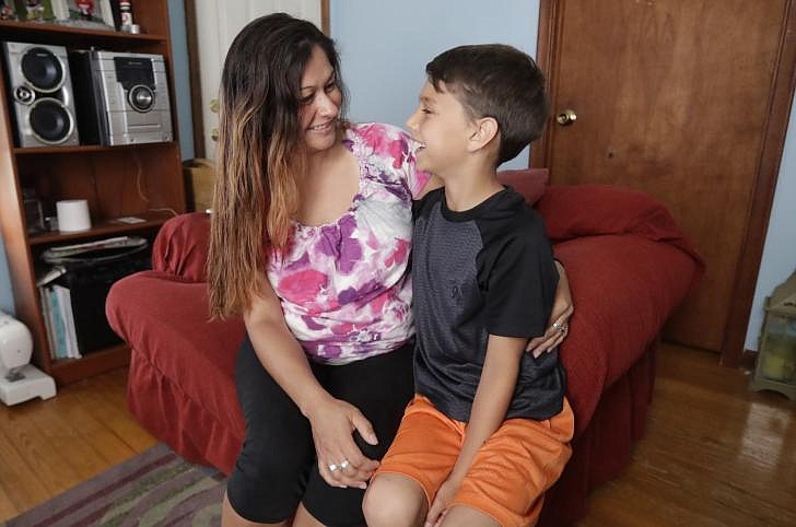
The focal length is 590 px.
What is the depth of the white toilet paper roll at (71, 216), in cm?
213.5
